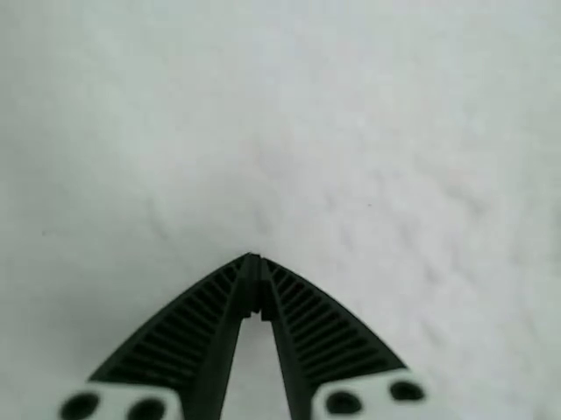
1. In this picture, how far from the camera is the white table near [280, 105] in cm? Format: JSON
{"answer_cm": 11.4}
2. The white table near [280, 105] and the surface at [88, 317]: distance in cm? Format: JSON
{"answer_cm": 9.0}
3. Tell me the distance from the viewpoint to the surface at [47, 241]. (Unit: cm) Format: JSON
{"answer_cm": 12.4}
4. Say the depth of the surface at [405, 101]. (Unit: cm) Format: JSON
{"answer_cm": 11.3}
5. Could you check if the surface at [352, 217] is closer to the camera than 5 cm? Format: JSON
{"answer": false}
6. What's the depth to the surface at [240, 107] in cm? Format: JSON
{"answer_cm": 11.5}
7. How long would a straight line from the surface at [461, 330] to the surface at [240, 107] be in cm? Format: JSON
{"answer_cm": 9.6}
